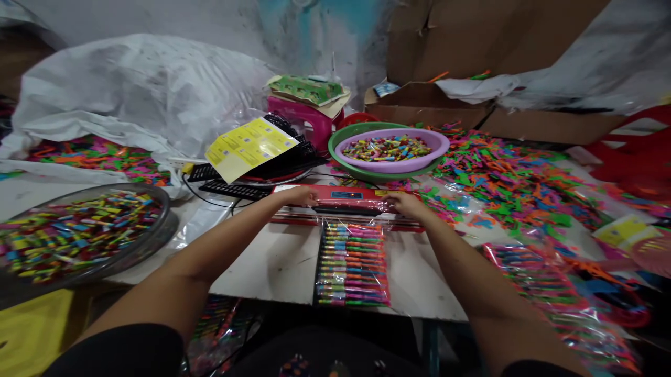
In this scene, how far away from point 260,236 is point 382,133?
62.1cm

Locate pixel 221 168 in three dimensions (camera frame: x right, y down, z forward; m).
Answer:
(-0.314, -0.079, 0.488)

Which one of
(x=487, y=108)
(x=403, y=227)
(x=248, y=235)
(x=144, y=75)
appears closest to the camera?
(x=248, y=235)

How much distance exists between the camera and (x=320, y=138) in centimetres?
64.2

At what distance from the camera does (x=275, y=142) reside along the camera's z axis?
0.502 m

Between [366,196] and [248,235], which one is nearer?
[248,235]

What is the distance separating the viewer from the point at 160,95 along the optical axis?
52.5cm

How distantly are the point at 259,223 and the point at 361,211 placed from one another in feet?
0.807

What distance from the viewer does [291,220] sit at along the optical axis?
45.4cm

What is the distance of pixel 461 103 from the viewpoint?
2.058 ft

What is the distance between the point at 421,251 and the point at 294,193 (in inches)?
15.86

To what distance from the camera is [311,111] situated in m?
0.566

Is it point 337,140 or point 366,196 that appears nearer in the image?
point 366,196

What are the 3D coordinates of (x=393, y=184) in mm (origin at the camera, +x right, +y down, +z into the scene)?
(237, -19, 604)

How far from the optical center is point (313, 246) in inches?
17.48

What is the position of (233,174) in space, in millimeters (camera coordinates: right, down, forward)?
(-265, -54, 465)

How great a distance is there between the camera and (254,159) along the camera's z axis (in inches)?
18.87

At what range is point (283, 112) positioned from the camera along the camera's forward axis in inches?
22.86

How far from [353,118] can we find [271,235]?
671 mm

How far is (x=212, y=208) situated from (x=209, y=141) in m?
0.294

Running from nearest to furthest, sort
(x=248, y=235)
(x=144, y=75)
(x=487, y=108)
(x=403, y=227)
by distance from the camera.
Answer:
(x=248, y=235), (x=403, y=227), (x=144, y=75), (x=487, y=108)

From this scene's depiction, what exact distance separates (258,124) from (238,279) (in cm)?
57.2

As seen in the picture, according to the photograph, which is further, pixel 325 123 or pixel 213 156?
pixel 325 123
